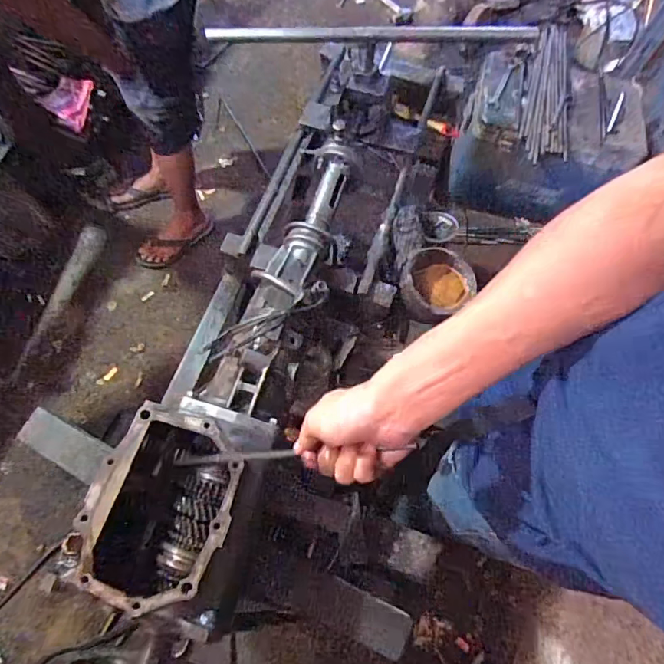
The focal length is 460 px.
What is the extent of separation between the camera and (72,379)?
54.01 inches

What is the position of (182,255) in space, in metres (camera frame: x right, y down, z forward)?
(-0.494, -0.251, 1.528)

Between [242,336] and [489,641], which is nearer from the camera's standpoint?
[242,336]

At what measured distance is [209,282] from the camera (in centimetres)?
150.2

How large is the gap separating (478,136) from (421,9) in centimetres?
84.5

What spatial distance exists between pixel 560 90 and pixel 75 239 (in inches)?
63.13

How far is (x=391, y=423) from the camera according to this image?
36.8cm

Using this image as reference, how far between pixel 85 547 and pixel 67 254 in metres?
1.35

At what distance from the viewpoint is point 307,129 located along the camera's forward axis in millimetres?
833

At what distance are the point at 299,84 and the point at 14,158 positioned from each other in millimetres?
1049

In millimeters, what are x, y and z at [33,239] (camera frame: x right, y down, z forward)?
(-966, -299, 1501)

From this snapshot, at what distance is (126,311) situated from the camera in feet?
4.84

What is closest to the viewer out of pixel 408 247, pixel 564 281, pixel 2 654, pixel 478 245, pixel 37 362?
pixel 564 281

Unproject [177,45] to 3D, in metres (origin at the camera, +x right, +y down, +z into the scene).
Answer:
(-0.563, -1.044, 1.691)

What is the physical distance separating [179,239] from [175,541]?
3.900ft

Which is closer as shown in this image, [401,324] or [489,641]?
[401,324]

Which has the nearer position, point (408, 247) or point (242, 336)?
point (242, 336)

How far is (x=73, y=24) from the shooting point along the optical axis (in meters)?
1.06

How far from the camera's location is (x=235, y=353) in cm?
58.3

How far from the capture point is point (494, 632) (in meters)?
1.15

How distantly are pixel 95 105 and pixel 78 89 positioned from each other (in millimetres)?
68

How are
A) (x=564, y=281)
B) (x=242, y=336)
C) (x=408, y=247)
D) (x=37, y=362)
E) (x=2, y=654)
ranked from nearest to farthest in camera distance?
(x=564, y=281)
(x=242, y=336)
(x=408, y=247)
(x=2, y=654)
(x=37, y=362)

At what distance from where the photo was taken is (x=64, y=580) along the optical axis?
481 millimetres
